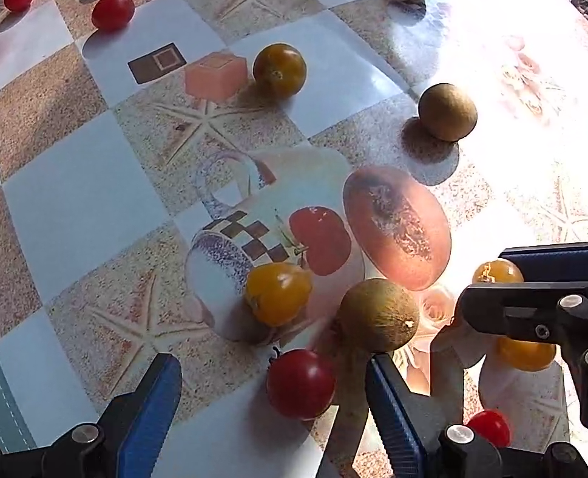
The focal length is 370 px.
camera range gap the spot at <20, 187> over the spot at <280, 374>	2.6 cm.
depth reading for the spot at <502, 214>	15.1 cm.
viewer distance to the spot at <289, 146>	15.1 cm.
